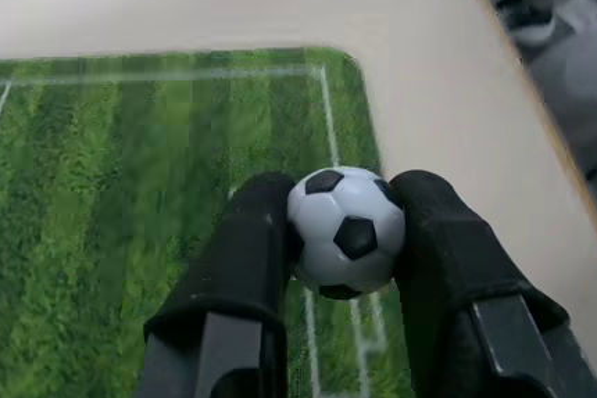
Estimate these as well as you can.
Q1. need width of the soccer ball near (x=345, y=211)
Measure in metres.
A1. I'd estimate 0.017 metres.

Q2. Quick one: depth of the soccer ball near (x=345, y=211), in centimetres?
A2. The depth is 8.5 centimetres.

